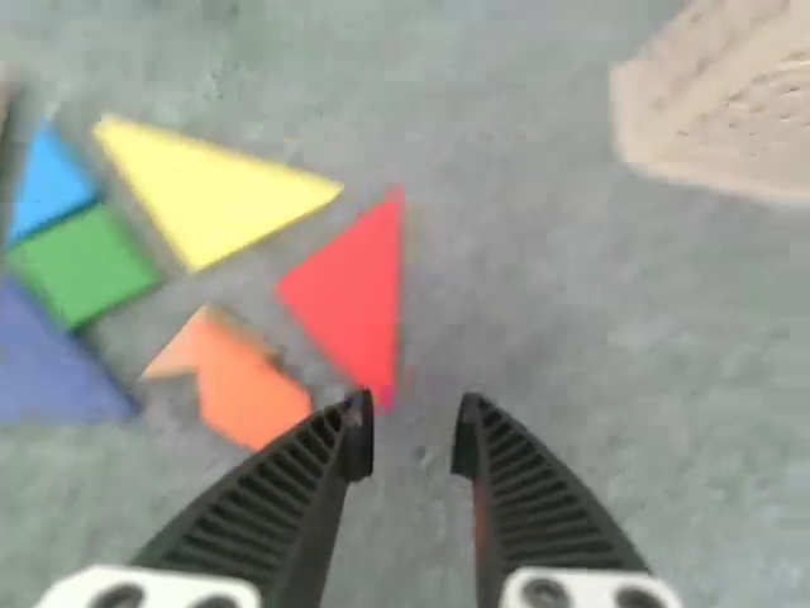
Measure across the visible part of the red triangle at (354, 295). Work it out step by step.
Physical span ≈ 4.9 cm
Endpoints: (278, 292), (398, 297)
Span in pixels = √((398 − 278)² + (297 − 292)²) = 120 px
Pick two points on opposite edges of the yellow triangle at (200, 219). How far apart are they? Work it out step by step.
Physical span ≈ 4.9 cm
Endpoints: (187, 265), (221, 148)
Span in pixels = √((221 − 187)² + (265 − 148)²) = 122 px
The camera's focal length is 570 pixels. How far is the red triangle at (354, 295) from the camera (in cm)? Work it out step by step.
Depth = focal length × physical span / span in pixels = 570 × 4.9 / 120 = 23.3 cm
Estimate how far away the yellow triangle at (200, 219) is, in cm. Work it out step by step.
Depth = focal length × physical span / span in pixels = 570 × 4.9 / 122 = 22.9 cm
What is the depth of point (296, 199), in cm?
23.1
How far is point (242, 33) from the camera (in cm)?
24.2
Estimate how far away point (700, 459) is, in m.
0.27
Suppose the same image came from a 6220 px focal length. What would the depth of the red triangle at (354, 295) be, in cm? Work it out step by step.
Depth = focal length × physical span / span in pixels = 6220 × 4.9 / 120 = 254.0 cm
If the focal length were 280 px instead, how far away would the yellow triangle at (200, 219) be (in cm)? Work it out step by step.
Depth = focal length × physical span / span in pixels = 280 × 4.9 / 122 = 11.2 cm
